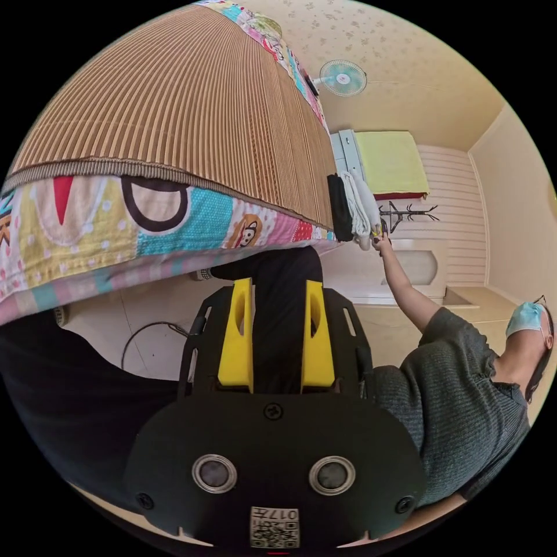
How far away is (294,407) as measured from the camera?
4.7cm

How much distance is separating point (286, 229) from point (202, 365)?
1.174ft

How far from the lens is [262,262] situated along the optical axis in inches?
19.63

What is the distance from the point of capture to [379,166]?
1603mm

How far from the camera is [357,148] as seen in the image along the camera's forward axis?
1.58 meters

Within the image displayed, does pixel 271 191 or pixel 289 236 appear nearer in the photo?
pixel 271 191

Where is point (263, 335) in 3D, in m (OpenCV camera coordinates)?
(-0.047, 0.131, 0.409)

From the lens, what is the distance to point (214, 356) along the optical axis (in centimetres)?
6.9

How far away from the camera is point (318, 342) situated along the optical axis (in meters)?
0.08

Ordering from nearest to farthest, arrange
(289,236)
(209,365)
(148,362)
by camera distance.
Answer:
(209,365) < (289,236) < (148,362)

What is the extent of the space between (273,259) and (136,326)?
66.8 centimetres

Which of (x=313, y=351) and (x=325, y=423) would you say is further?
(x=313, y=351)

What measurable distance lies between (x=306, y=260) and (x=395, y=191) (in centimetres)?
213.0

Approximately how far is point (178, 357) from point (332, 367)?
3.038 feet

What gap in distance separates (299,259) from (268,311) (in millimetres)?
203

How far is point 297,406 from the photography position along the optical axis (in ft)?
0.15

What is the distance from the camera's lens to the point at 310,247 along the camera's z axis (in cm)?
60.4

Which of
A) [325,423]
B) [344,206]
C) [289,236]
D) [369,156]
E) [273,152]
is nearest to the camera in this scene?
[325,423]

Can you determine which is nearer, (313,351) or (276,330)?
(313,351)

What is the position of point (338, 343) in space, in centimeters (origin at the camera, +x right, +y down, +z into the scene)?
(2.9, 3.0, 7.6)

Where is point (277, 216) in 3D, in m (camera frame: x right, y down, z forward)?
(-0.008, -0.142, 0.325)

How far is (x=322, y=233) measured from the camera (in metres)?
0.66

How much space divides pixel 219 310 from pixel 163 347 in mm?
831
